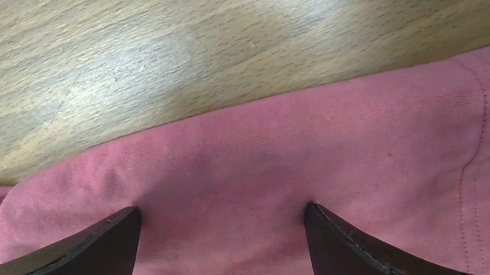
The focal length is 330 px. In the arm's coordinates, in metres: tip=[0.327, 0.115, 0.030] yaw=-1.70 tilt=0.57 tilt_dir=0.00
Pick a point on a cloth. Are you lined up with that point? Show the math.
Cloth: at (394, 149)
Spot straight below the gripper: (221, 213)
Gap right in the image ≈ 0.074 m
Gap up in the image ≈ 0.029 m
Image right, in the arm's axes = (cos(yaw), sin(yaw)) = (cos(-1.70), sin(-1.70)) = (-0.129, -0.992)
Image up, in the arm's axes = (-sin(yaw), cos(yaw)) = (0.992, -0.129)
Move = gap right * image right + gap up * image up = 0.074 * (-0.129, -0.992) + 0.029 * (0.992, -0.129) = (0.019, -0.077) m
Goal = tip + move = (0.327, 0.115) + (0.019, -0.077) = (0.346, 0.038) m
Distance to move = sqrt(0.019^2 + (-0.077)^2) = 0.079 m
Lined up (within 0.02 m)? 0.079 >= 0.02, so no
